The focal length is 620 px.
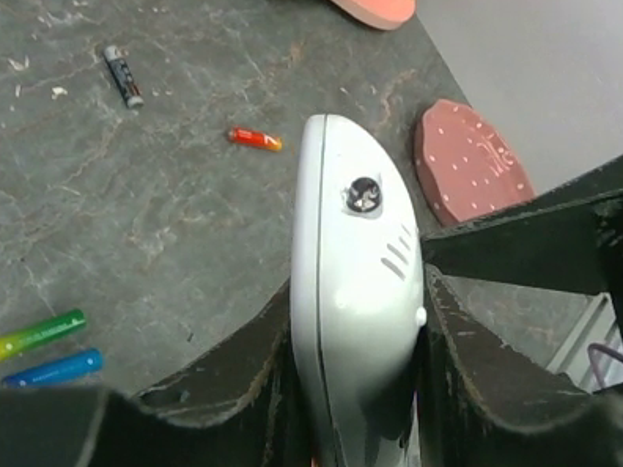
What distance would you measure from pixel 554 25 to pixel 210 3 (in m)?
0.41

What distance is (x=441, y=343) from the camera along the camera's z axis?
0.10m

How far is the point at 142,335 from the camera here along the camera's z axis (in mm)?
340

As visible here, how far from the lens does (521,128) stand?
0.74 meters

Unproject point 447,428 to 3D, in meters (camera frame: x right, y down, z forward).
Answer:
(0.020, 0.029, 0.090)

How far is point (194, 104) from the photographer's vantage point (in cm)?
43.7

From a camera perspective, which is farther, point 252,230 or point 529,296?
point 529,296

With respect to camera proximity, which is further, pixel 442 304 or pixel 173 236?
pixel 173 236

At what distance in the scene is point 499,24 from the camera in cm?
71.7

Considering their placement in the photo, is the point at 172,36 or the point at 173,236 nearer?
the point at 173,236

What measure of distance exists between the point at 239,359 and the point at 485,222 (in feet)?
0.36

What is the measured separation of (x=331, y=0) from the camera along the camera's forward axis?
0.62m

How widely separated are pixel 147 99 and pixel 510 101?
0.49 metres

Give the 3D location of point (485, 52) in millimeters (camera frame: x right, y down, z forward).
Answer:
(215, -224, 737)

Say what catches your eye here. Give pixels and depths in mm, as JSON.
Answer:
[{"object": "white remote control", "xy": [353, 279], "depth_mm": 85}]

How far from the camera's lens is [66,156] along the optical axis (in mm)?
357

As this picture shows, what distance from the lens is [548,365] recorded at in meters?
0.59

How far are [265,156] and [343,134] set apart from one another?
1.192 ft
